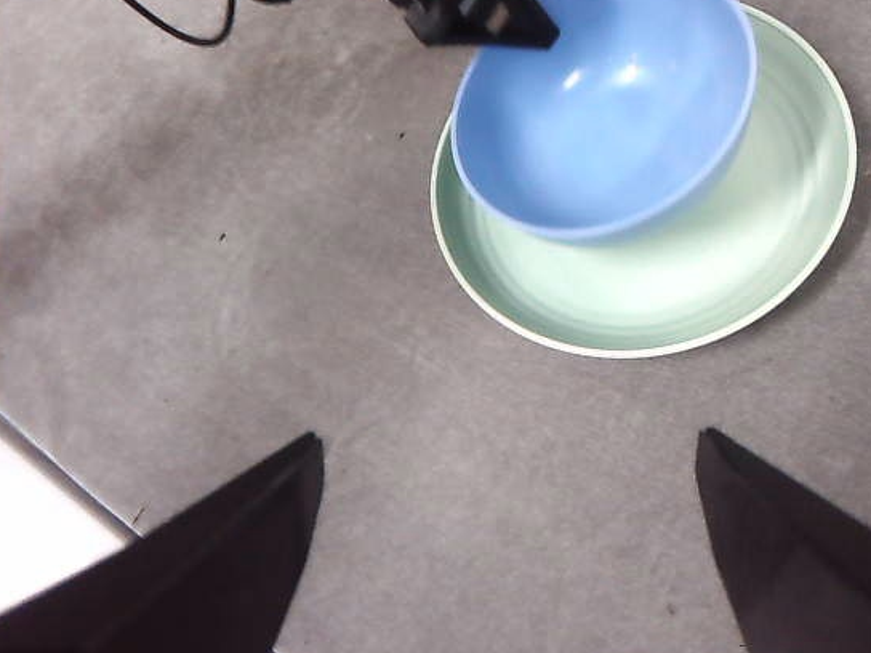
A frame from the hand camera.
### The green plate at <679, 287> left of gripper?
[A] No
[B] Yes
A

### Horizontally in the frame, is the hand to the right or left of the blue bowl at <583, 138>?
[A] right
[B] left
B

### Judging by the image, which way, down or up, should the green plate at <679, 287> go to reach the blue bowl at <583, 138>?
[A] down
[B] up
B

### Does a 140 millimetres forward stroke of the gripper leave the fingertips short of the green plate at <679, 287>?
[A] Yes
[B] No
A

